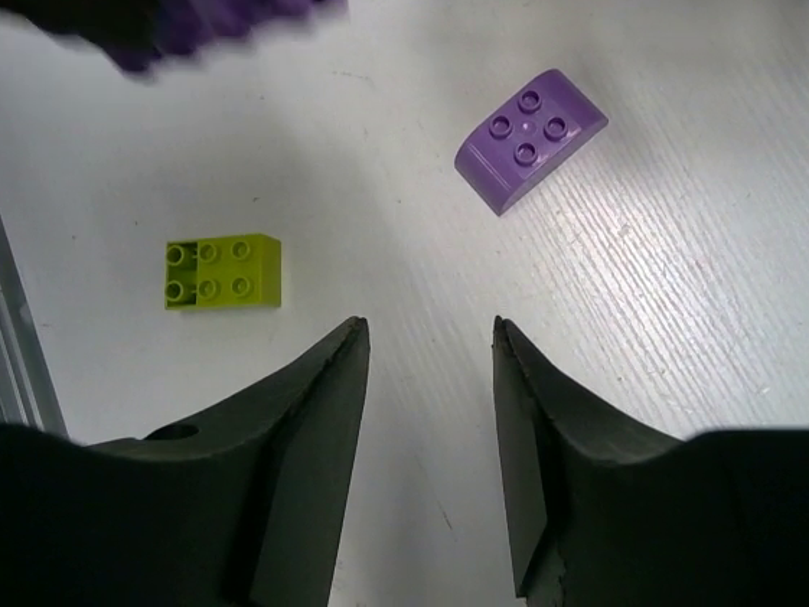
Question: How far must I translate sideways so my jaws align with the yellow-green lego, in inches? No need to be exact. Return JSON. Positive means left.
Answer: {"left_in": 4}

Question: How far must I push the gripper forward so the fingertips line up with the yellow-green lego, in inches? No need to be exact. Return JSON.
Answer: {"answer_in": 3}

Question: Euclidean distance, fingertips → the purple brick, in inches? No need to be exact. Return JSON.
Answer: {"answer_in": 5}

